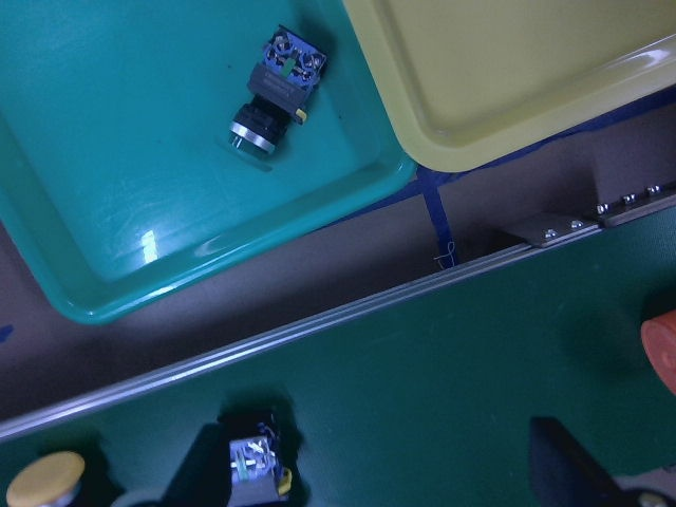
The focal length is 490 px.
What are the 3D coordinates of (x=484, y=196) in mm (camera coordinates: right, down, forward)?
(94, -37, 320)

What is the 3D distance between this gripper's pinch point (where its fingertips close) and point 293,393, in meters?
0.121

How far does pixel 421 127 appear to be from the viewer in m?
0.282

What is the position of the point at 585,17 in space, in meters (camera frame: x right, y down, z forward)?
(0.148, -0.143, 0.295)

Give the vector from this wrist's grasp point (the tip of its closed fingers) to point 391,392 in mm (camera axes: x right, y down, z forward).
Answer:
(17, 19, 113)

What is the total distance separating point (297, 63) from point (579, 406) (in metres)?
0.248

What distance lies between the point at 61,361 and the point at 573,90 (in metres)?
0.379

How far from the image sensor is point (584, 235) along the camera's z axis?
0.257 meters

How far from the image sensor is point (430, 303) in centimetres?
26.2

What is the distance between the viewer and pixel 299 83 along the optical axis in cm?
27.5

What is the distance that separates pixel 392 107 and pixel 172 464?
9.44 inches

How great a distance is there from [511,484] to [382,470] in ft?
0.247

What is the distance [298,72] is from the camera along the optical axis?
275 mm

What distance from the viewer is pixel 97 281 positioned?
32.4 centimetres

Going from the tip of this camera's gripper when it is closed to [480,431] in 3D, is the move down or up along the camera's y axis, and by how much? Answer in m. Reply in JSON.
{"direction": "down", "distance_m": 0.043}

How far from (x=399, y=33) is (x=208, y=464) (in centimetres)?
26.3

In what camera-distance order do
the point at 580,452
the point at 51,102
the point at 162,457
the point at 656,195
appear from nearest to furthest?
the point at 580,452
the point at 656,195
the point at 162,457
the point at 51,102

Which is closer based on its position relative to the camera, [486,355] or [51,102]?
[486,355]

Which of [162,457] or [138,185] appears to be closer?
[162,457]

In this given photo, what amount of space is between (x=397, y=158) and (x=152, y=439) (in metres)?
0.215

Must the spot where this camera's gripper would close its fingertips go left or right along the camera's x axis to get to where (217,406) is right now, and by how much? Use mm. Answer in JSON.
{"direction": "left", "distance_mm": 81}

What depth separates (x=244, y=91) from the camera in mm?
303

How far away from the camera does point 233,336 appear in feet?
1.111

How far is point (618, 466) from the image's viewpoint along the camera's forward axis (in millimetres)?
281

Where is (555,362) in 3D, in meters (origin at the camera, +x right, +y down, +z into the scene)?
(0.118, 0.060, 0.269)

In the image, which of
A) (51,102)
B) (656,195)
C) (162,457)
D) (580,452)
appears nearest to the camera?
(580,452)

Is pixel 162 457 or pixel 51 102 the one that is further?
pixel 51 102
